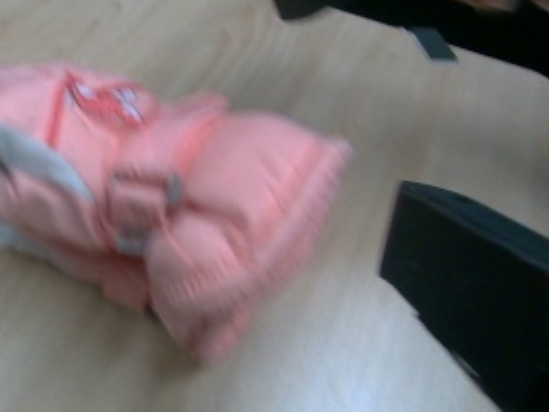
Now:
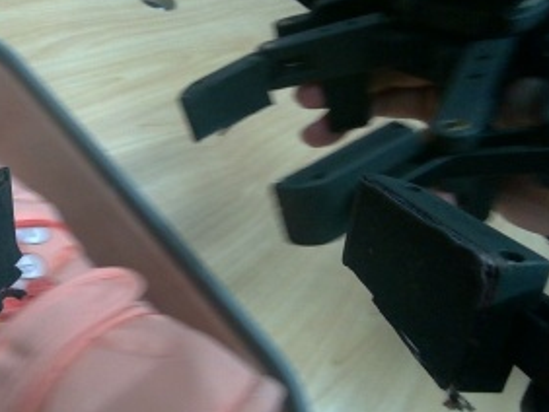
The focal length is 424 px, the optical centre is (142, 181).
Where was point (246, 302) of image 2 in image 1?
out of view
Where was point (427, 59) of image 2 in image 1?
out of view
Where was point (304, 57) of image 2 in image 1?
out of view
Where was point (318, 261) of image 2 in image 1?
[106, 387]
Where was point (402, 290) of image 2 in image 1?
on the gripper
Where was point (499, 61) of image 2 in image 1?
out of view
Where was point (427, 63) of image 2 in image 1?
out of view
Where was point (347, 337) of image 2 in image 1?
out of view
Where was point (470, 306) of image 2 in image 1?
on the gripper
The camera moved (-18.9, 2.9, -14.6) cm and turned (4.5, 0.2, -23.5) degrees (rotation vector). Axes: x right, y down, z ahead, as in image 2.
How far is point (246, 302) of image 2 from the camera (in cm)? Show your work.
Match in image 1: out of view, so can't triangulate
Depth by eye ≈ 28.3 cm
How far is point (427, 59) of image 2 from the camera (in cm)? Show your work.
Match in image 1: out of view, so can't triangulate
Depth by eye ≈ 15.4 cm
